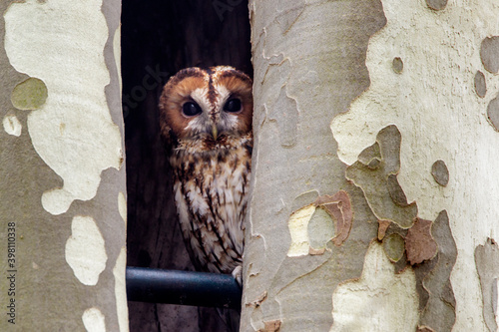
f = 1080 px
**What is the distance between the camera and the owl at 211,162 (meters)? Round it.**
About 1.5 meters.

